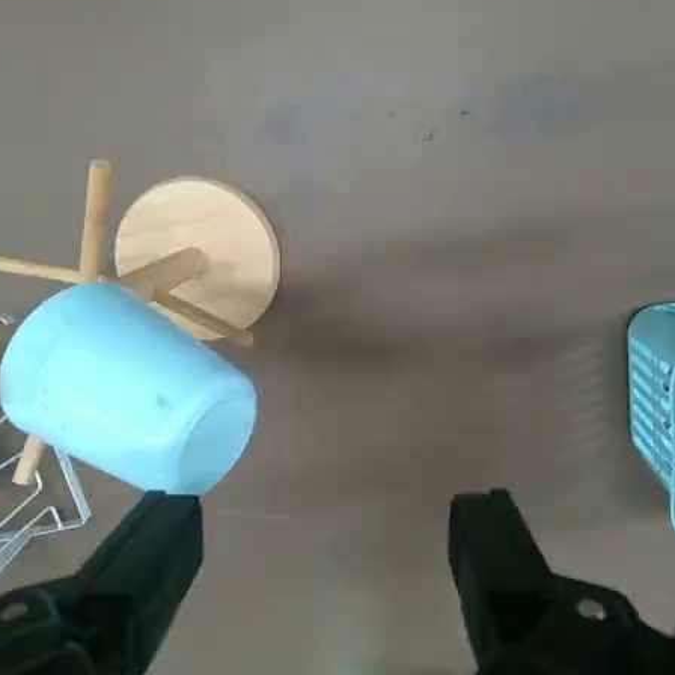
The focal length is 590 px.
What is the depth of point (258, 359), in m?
0.567
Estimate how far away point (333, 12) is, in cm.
48.9
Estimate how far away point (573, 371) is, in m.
0.569
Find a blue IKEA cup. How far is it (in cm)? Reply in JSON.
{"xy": [106, 380], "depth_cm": 22.5}
